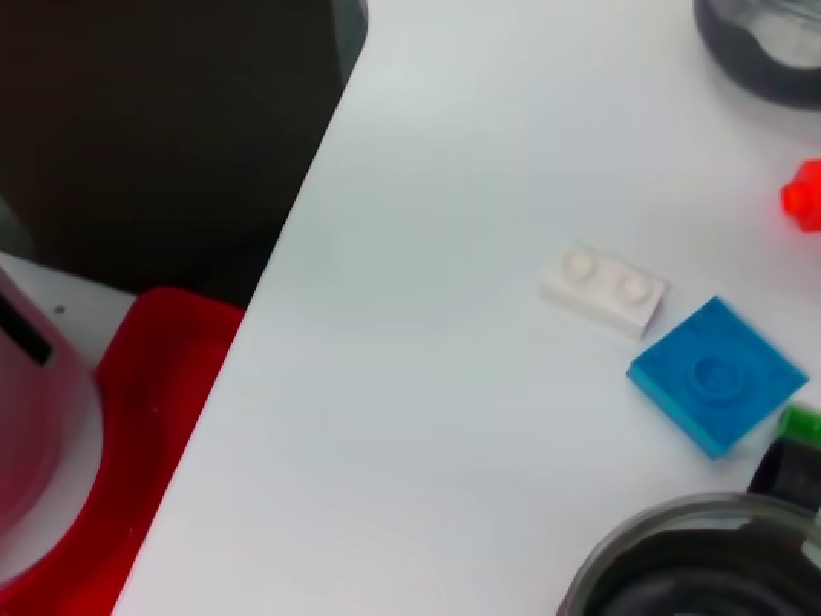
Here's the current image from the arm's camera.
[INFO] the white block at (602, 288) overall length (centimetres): 3
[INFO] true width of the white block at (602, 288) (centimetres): 2
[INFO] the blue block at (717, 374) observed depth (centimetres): 25
